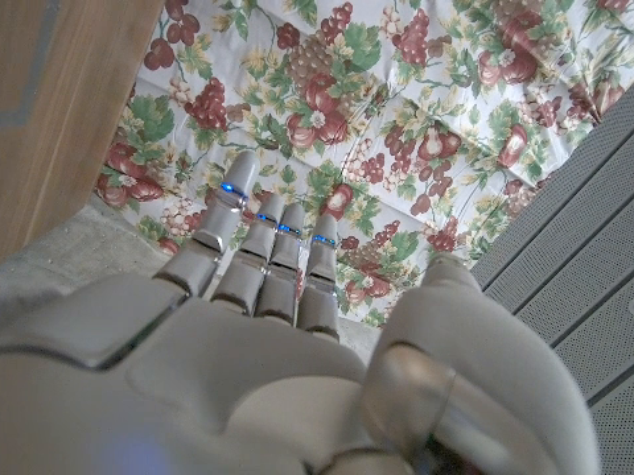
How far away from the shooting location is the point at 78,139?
46.0cm

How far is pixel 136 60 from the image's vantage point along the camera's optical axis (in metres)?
0.509

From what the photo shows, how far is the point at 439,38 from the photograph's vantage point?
585 millimetres

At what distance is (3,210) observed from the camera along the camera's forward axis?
375mm

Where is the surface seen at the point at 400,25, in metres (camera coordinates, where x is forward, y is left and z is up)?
(0.564, -0.160, 0.372)

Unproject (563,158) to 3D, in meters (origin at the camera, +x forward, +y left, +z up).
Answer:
(0.698, -0.587, 0.172)

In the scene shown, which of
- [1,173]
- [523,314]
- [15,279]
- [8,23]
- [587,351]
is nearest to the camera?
[8,23]

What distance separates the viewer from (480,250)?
779 mm

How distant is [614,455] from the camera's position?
0.877 metres

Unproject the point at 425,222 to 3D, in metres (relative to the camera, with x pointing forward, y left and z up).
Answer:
(0.719, -0.268, 0.034)

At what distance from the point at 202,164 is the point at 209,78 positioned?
15.2 centimetres

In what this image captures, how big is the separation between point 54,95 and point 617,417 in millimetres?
1543

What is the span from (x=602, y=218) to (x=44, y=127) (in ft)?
5.562

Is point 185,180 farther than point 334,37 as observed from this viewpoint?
Yes

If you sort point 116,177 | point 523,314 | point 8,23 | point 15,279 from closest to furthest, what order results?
1. point 8,23
2. point 15,279
3. point 116,177
4. point 523,314

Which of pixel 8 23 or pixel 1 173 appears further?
pixel 1 173

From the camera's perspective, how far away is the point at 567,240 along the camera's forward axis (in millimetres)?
1243

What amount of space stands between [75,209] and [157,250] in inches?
6.29

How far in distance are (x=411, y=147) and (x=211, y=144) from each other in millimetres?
428

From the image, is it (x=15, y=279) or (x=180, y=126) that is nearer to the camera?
(x=15, y=279)

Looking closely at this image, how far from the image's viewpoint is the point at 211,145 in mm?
603

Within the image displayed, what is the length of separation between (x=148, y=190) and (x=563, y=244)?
5.082 ft

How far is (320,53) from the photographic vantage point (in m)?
0.555
